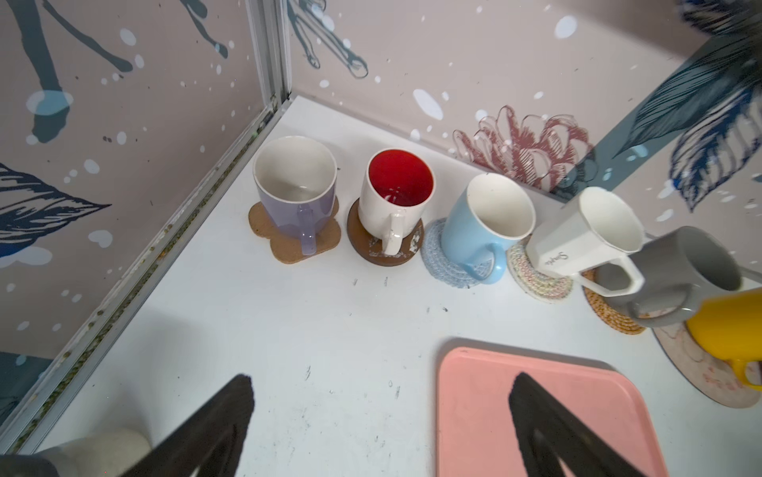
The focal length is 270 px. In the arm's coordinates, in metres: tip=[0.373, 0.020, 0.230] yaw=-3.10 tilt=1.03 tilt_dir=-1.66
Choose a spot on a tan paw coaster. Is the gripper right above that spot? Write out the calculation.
Tan paw coaster: pixel (284, 245)
Where the gripper would land: (332, 402)
Error right in the picture ≈ -0.074 m
Error up in the picture ≈ 0.157 m
Picture right, in the arm's axes = (cos(yaw), sin(yaw)) = (cos(-3.10), sin(-3.10)) = (-0.999, -0.042)
Picture up, in the arm's axes = (-sin(yaw), cos(yaw)) = (0.042, -0.999)
Move = error right × picture right + error up × picture up = -0.074 × (-0.999, -0.042) + 0.157 × (0.042, -0.999) = (0.081, -0.154) m
Target = tip + move = (0.373, 0.020) + (0.081, -0.154) = (0.454, -0.134) m
Length of the move = √(0.081² + (-0.154)²) = 0.174 m
Lined up (within 0.02 m)? 0.174 ≥ 0.02, so no
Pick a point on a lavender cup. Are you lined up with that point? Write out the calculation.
Lavender cup: pixel (295, 164)
Where the gripper would land: (332, 402)
Error right in the picture ≈ -0.070 m
Error up in the picture ≈ 0.236 m
Picture right, in the arm's axes = (cos(yaw), sin(yaw)) = (cos(-3.10), sin(-3.10)) = (-0.999, -0.042)
Picture up, in the arm's axes = (-sin(yaw), cos(yaw)) = (0.042, -0.999)
Move = error right × picture right + error up × picture up = -0.070 × (-0.999, -0.042) + 0.236 × (0.042, -0.999) = (0.080, -0.233) m
Target = tip + move = (0.373, 0.020) + (0.080, -0.233) = (0.453, -0.213) m
Length of the move = √(0.080² + (-0.233)²) = 0.246 m
Lined up (within 0.02 m)? 0.246 ≥ 0.02, so no
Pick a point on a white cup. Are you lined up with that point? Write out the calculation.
White cup: pixel (398, 183)
Where the gripper would land: (332, 402)
Error right in the picture ≈ 0.062 m
Error up in the picture ≈ 0.233 m
Picture right, in the arm's axes = (cos(yaw), sin(yaw)) = (cos(-3.10), sin(-3.10)) = (-0.999, -0.042)
Picture up, in the arm's axes = (-sin(yaw), cos(yaw)) = (0.042, -0.999)
Move = error right × picture right + error up × picture up = 0.062 × (-0.999, -0.042) + 0.233 × (0.042, -0.999) = (-0.052, -0.235) m
Target = tip + move = (0.373, 0.020) + (-0.052, -0.235) = (0.321, -0.215) m
Length of the move = √((-0.052)² + (-0.235)²) = 0.241 m
Lined up (within 0.02 m)? 0.241 ≥ 0.02, so no
